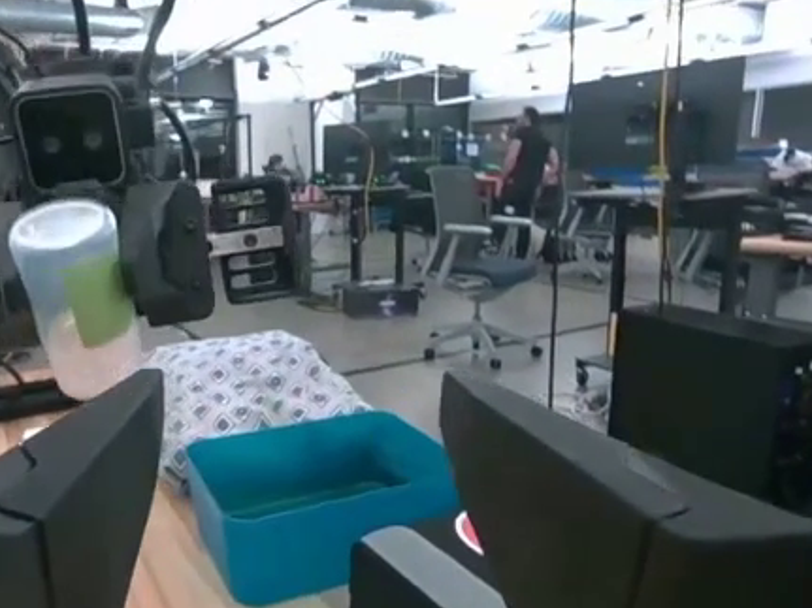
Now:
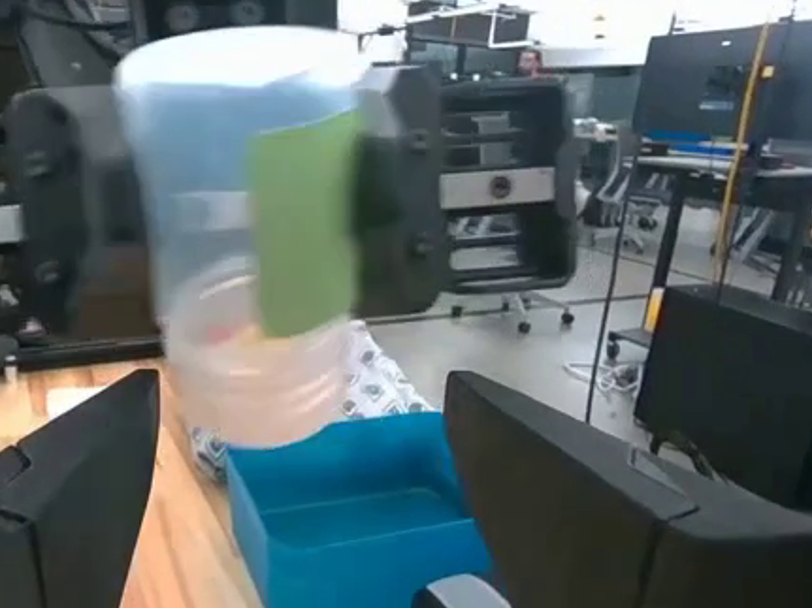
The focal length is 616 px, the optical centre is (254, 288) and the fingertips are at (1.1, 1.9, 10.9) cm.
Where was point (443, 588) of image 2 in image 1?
[375, 538]
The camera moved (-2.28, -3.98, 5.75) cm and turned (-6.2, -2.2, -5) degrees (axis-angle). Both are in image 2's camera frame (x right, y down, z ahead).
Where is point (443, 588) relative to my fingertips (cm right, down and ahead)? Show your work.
In image 1: (375, 538)
Lens distortion: small
With the camera's turn undone = (375, 538) rotated by (6.2, 2.2, 5) degrees = (376, 475)
Shift in y = 475 - 588 = -113 px
Pixels from centre = 475 - 288 = 187 px
Depth = (focal length * move down - pixels from centre * move ahead) / shift = (616 * (-3.98) - 187 * 5.75) / (-113) = (-2451.68 - 1075.25) / (-113) = -3526.93 / (-113) = 31.2 cm
Right of the camera ≈ 9.7 cm
Down from the camera ≈ 15.3 cm
From the fingertips = (right, down, depth) - fingertips = (9.7, 15.3, 31.2) - (1.1, 1.9, 10.9) = (8.6, 13.4, 20.3) cm
Between the fingers? no
